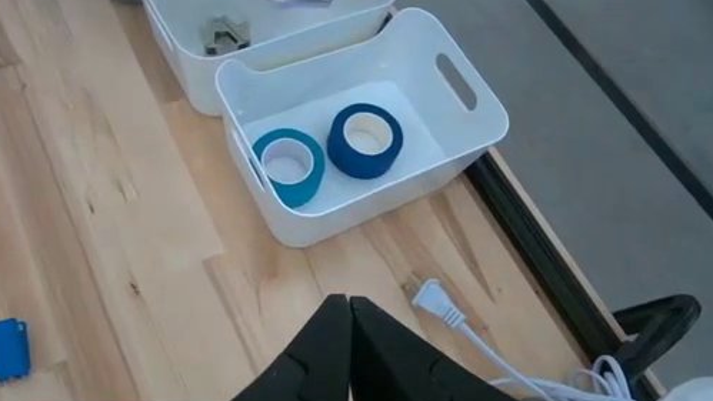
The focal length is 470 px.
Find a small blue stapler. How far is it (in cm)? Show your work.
Location: (6, 350)
Endpoints: (2, 320), (16, 378)
Size in the image = √((16 − 2)² + (378 − 320)²) = 60 px
Physical size ≈ 3.9 cm
Depth = focal length × physical size ÷ size in the image = 470 × 3.9 ÷ 60 = 30.6 cm
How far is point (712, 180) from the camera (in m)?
1.572
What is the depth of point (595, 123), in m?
1.600
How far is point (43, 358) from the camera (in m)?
0.316
